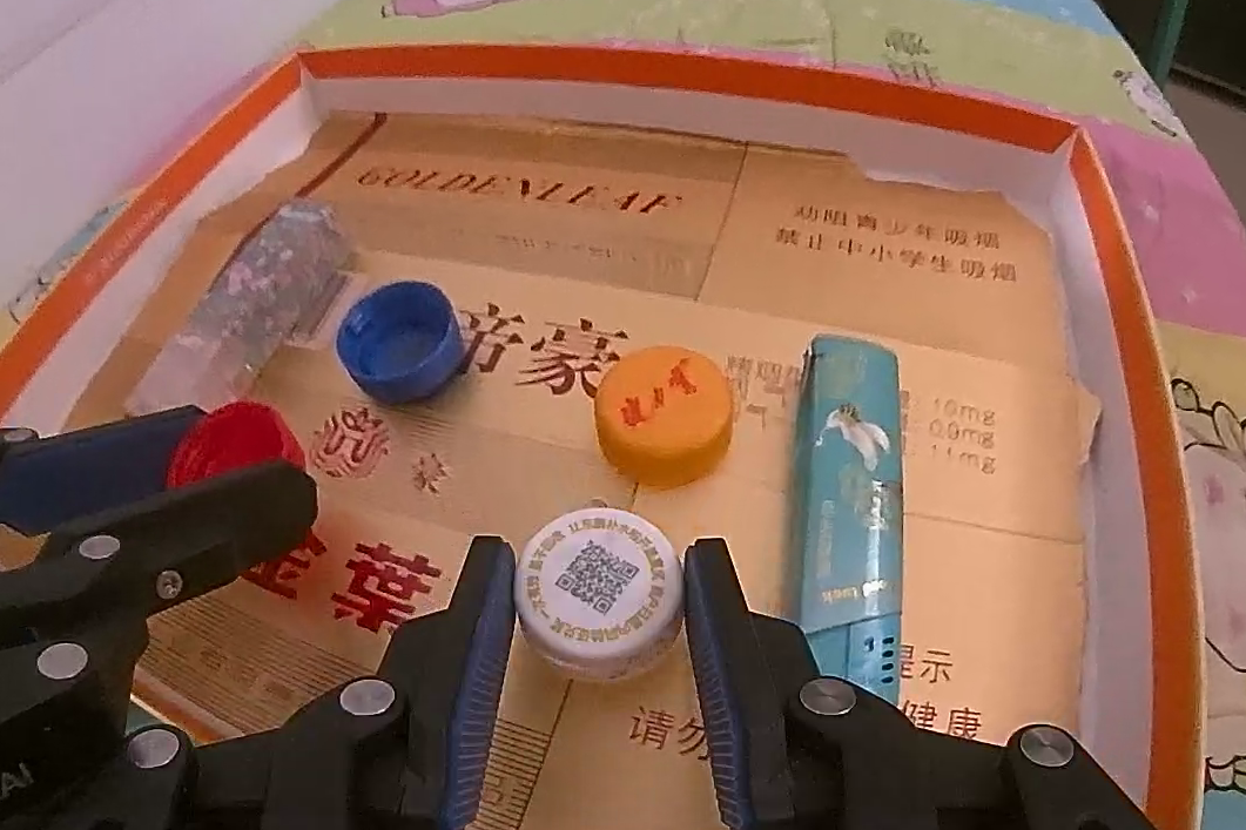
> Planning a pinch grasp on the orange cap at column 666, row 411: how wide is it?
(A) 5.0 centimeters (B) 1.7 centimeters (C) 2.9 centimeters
C
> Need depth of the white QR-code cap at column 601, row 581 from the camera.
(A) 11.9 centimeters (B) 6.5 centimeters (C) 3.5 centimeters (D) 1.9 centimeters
A
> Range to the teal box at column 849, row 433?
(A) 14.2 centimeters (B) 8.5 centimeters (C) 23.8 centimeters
A
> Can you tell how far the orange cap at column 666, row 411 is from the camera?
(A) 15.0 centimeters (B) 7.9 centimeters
A
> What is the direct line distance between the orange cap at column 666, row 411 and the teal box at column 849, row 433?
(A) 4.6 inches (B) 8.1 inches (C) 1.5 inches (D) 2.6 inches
C
